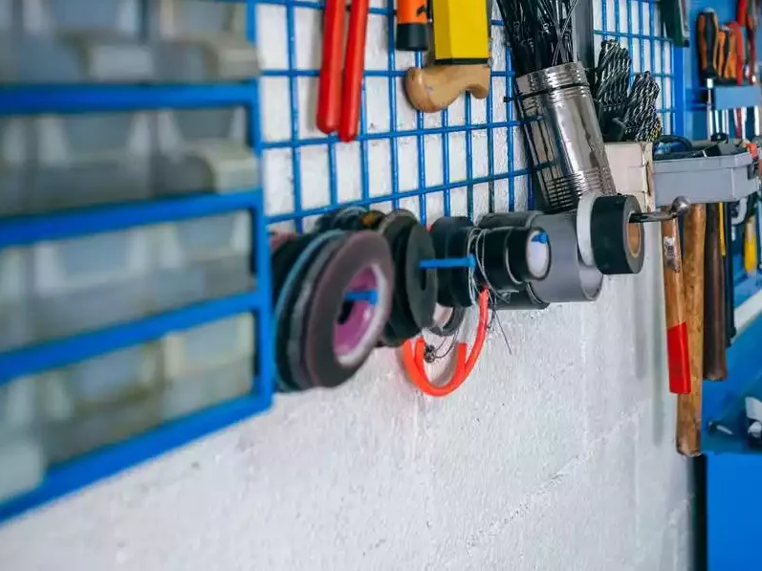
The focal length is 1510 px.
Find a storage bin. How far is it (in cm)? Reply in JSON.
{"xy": [82, 36], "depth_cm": 96.4}
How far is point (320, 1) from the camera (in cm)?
130.1
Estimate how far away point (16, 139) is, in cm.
93.7
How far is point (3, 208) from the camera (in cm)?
93.3
